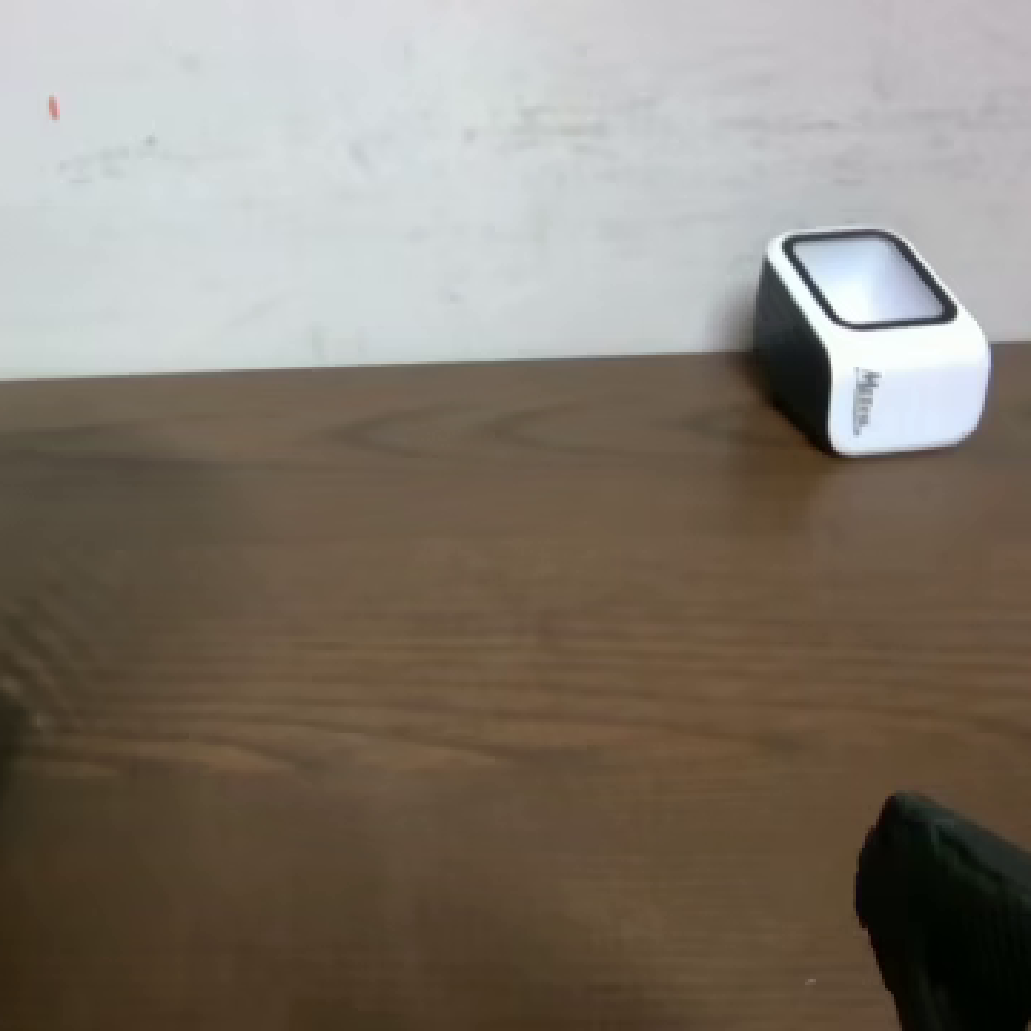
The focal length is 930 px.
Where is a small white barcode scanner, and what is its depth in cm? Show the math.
Location: (872, 347)
Opposite edges: (757, 343), (986, 343)
Span in the image = 986 - 757 = 229 px
Physical span ≈ 11.4 cm
Distance from the camera = focal length × physical span / span in the image = 930 × 11.4 / 229 = 46.3 cm
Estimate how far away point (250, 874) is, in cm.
27.8
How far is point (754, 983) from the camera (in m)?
0.244
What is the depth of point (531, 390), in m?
0.559
